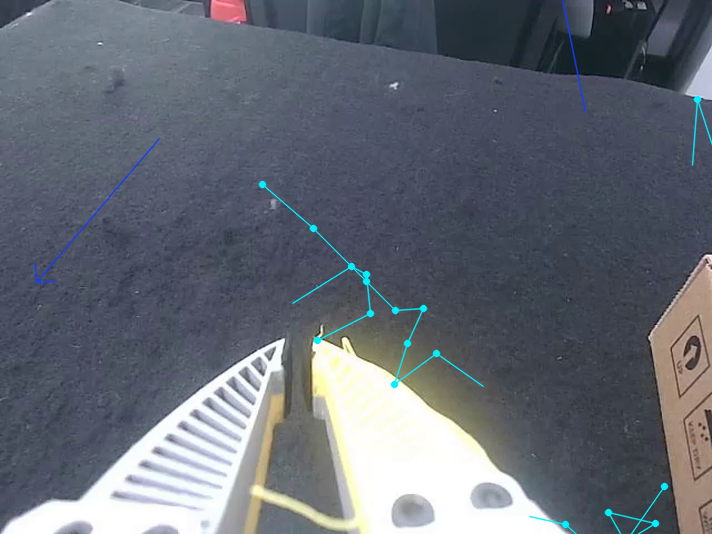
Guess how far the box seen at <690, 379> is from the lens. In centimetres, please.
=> about 22.1cm
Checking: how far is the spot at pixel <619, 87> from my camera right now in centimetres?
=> about 42.3cm
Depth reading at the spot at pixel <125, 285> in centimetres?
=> about 28.1cm
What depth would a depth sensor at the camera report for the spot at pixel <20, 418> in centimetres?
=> about 23.0cm
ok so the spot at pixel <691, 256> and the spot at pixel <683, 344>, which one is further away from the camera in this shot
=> the spot at pixel <691, 256>
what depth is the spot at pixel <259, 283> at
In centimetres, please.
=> about 28.1cm
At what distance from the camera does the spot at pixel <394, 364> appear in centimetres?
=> about 24.9cm
